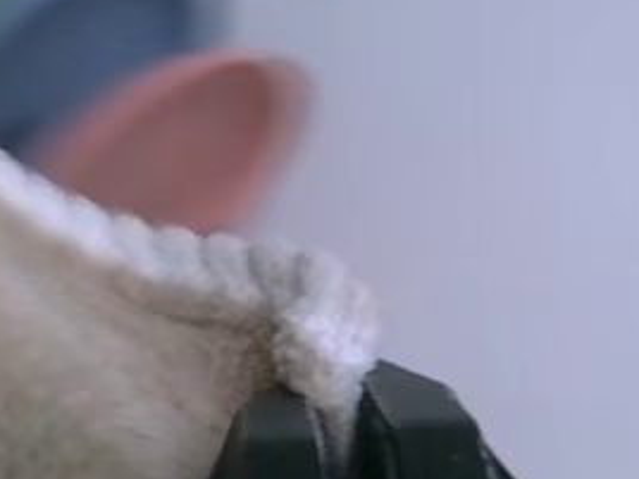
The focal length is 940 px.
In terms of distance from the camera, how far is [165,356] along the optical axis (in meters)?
0.097

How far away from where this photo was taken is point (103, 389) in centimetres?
9.4

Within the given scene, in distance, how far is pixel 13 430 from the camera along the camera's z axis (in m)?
0.094

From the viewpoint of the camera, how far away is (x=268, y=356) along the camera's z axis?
0.302 ft

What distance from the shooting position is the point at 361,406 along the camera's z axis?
0.084m

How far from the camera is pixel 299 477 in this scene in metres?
0.072

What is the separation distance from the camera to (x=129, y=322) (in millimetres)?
99

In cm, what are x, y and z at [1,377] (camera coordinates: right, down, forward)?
(-3.4, 1.5, 9.6)

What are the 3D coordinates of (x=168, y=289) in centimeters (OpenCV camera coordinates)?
(-1.6, 0.5, 10.0)

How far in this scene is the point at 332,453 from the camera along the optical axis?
8.1 centimetres

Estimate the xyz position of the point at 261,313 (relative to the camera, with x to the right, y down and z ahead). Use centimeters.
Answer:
(-0.6, 0.8, 9.4)

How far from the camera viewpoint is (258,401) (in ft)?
0.272
